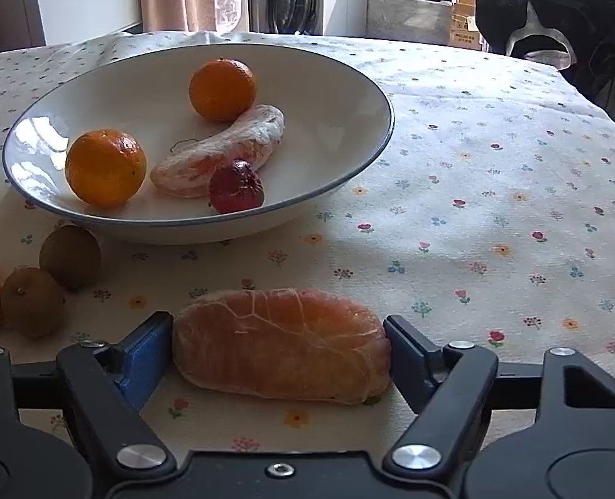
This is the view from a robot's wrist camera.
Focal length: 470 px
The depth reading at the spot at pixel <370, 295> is 18.8 centimeters.
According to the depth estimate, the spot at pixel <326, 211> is 22.9 centimeters from the camera.
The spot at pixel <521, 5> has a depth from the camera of 94.7 centimeters.
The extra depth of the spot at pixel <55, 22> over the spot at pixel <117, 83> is 56.3 centimeters.
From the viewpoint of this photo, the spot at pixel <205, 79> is 26.8 centimeters away.
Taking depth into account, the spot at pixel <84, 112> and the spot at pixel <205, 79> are 8.1 centimeters apart.
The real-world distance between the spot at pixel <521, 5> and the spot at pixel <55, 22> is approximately 110.4 centimeters.
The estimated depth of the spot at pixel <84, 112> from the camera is 26.4 centimeters.
